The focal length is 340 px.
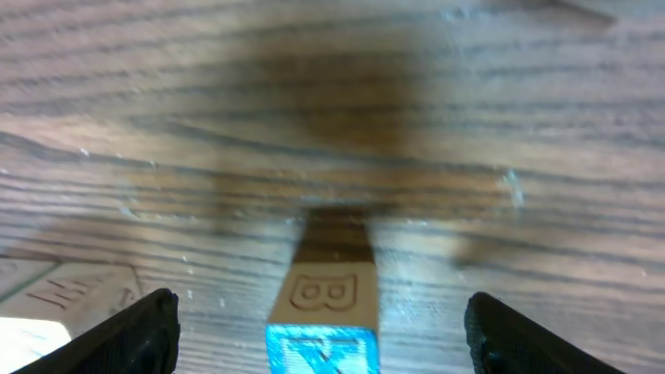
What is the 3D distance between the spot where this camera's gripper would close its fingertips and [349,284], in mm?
10

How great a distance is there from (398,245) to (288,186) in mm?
40

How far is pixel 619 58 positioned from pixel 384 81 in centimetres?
5.9

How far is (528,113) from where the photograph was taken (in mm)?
92

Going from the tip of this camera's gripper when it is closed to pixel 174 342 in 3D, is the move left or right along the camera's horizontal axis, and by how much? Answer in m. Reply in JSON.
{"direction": "left", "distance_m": 0.044}

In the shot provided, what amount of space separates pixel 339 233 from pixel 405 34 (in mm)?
62

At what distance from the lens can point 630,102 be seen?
0.088 m

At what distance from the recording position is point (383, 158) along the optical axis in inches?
3.97

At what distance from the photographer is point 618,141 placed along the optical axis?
9.1cm

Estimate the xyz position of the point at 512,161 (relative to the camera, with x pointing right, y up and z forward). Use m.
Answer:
(0.053, 0.007, 0.096)

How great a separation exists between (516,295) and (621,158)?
0.167 feet

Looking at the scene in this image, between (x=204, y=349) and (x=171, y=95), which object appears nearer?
(x=171, y=95)

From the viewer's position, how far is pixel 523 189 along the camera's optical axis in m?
0.099

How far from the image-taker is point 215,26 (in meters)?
0.095

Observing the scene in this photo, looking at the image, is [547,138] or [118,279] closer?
[547,138]

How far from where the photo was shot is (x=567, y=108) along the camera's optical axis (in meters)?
0.090

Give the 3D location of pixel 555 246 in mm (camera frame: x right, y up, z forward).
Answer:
(70, -19, 103)

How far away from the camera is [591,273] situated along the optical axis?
0.104 metres

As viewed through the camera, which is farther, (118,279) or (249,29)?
(118,279)

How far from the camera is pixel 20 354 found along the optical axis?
0.104 metres

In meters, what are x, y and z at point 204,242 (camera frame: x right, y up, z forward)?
(-0.044, -0.020, 0.118)

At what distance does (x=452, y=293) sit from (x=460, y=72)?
70 millimetres

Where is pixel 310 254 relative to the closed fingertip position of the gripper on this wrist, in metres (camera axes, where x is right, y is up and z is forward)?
(-0.006, 0.012, 0.020)

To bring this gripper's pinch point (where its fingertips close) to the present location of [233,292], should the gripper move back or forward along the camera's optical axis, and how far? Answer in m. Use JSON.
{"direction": "forward", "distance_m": 0.029}

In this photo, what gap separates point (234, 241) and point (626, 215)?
0.121 metres
